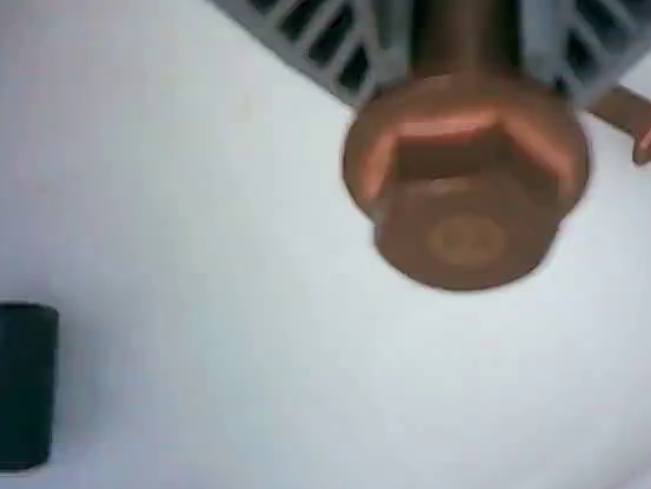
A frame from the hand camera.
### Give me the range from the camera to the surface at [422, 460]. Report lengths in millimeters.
253 mm.

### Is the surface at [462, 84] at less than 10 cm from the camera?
Yep.

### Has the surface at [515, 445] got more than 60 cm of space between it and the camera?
Nope.

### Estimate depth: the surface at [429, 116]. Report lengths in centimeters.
6.2 cm.

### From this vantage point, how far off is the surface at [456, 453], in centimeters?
24.9 cm.

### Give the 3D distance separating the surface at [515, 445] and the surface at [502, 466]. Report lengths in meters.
0.011 m.

